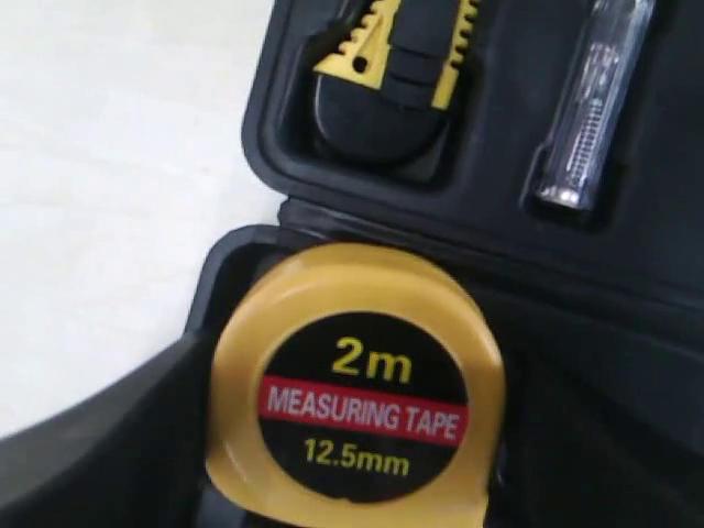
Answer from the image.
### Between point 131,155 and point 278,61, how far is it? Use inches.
Roughly 2.2 inches.

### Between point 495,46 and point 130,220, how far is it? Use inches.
Roughly 4.1 inches.

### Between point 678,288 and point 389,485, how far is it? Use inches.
Roughly 3.0 inches.

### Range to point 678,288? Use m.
0.119 metres, roughly.

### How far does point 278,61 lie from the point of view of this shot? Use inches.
Close to 4.8 inches.

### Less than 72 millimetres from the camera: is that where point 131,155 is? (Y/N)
N

